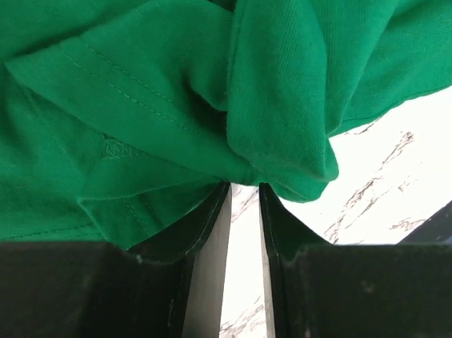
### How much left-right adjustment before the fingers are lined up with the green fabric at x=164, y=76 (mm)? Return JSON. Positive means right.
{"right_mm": -24}

